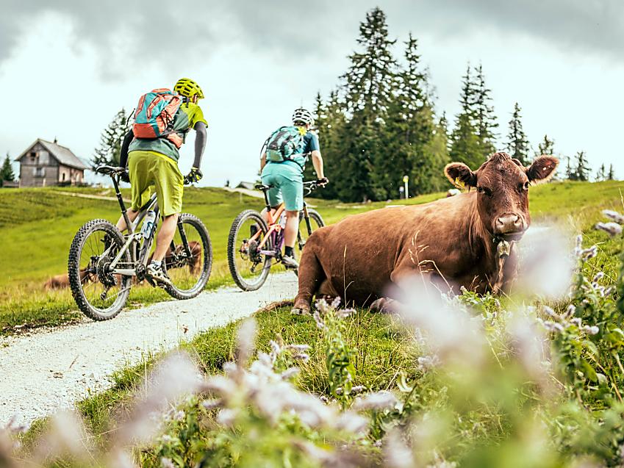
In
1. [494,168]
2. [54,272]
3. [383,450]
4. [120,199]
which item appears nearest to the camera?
[383,450]

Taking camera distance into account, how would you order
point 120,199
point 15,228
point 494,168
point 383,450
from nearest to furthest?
point 383,450 < point 494,168 < point 120,199 < point 15,228

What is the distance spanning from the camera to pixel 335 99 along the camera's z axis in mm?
65310

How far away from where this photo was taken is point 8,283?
67.2ft

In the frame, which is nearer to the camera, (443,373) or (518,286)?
(443,373)

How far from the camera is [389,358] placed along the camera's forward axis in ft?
12.0

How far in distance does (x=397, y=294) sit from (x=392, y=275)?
194 millimetres

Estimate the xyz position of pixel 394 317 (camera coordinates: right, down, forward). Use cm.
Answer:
(70, 70, 493)

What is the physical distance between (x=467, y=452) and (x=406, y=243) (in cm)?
367

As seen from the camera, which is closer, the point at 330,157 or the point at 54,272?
the point at 54,272

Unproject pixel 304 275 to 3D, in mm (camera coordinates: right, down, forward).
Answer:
(-78, 446, 6219)

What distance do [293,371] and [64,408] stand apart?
3494 mm

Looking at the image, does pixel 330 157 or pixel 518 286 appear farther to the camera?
pixel 330 157

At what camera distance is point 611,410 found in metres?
1.51

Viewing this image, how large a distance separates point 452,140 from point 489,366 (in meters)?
61.0

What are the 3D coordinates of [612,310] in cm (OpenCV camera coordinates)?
(110, 28, 213)

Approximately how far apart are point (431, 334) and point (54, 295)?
348 inches

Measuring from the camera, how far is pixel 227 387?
3.33 ft

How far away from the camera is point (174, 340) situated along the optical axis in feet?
18.6

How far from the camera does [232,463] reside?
2274mm

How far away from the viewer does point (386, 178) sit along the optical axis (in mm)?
52683

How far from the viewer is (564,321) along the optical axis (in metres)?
1.75

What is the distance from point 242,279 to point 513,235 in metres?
5.72
